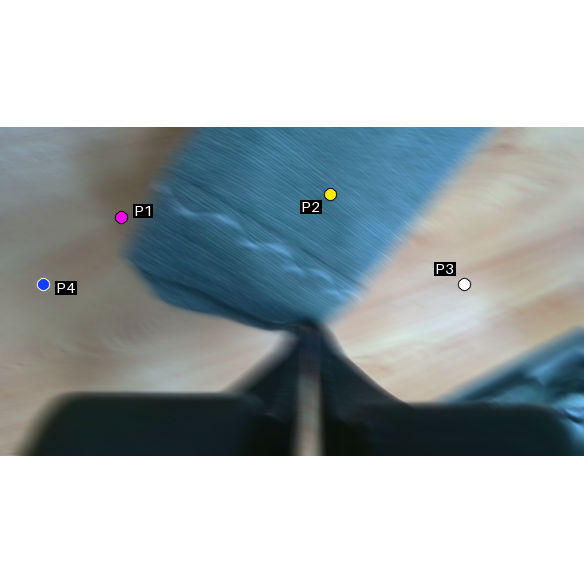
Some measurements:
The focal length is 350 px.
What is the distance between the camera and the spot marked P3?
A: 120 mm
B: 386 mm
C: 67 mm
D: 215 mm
D: 215 mm
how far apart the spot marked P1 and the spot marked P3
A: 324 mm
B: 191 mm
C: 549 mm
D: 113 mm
B: 191 mm
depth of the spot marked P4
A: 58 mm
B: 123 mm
B: 123 mm
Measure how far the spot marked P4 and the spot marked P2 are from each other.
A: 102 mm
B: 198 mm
A: 102 mm
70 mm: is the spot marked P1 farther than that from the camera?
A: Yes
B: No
A: Yes
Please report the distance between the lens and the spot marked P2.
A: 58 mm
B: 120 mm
B: 120 mm
